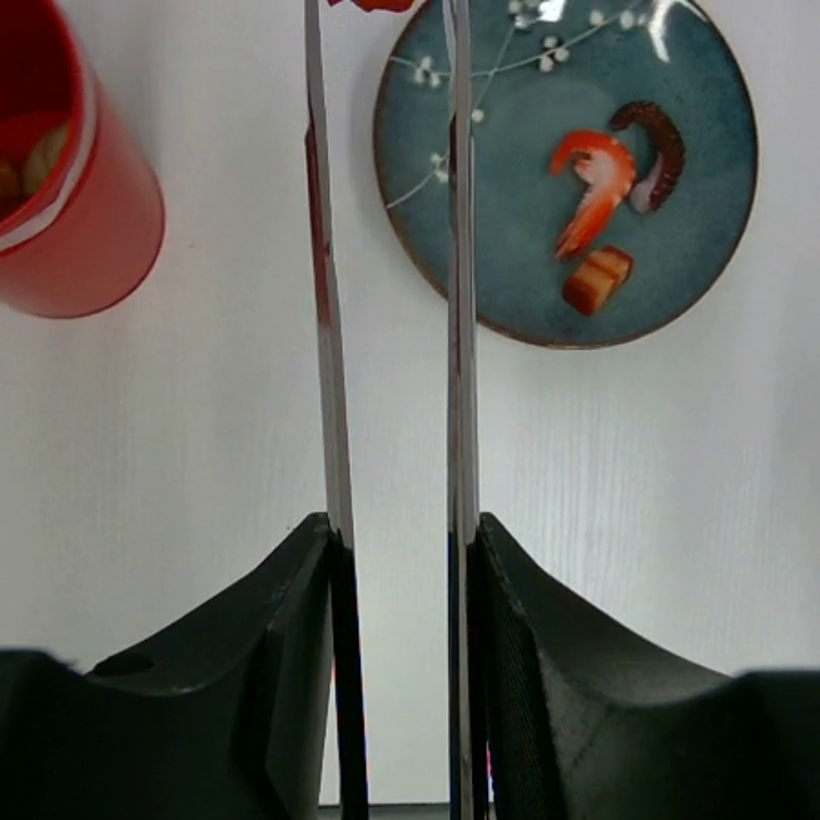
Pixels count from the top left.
| the food located at (604, 272) physical width | 2 cm. |
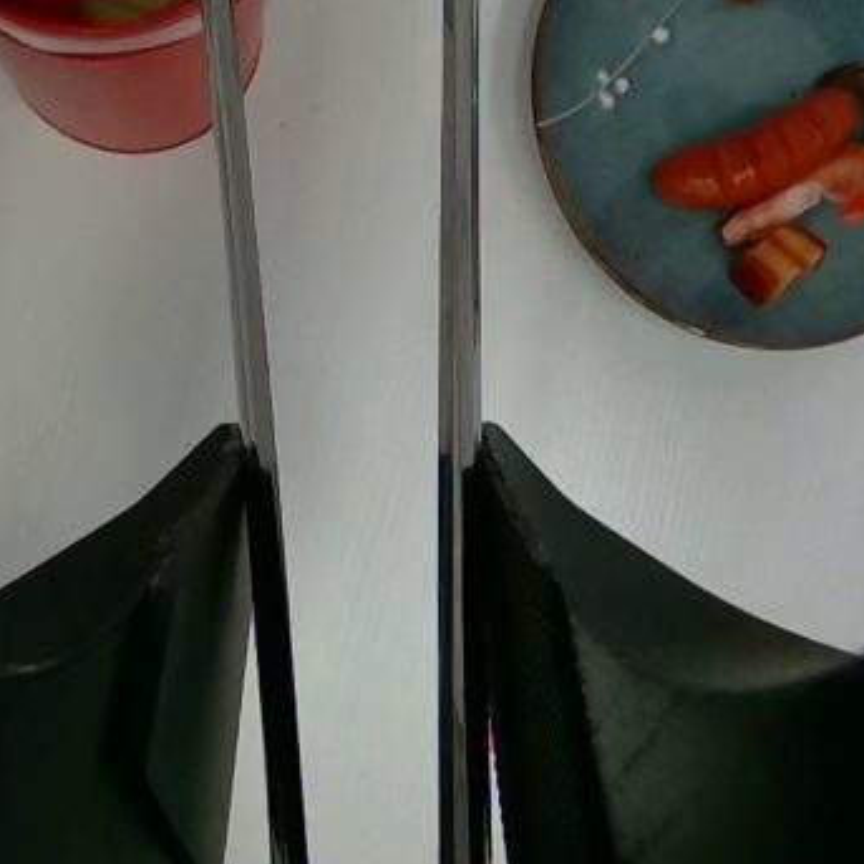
| the red-brown sausage located at (734, 170) physical width | 3 cm. |
